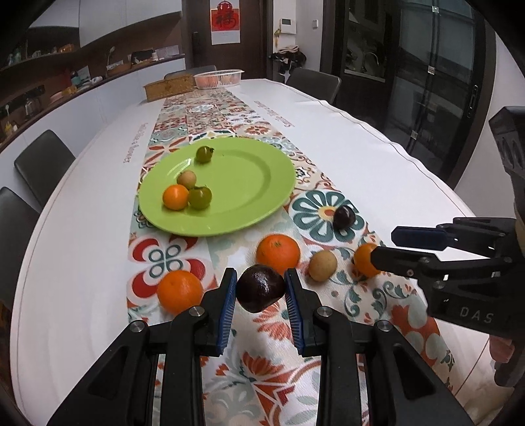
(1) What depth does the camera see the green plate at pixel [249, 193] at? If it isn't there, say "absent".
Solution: ~25.7 cm.
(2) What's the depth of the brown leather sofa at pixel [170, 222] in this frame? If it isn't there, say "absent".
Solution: absent
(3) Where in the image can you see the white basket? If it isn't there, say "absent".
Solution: [217, 79]
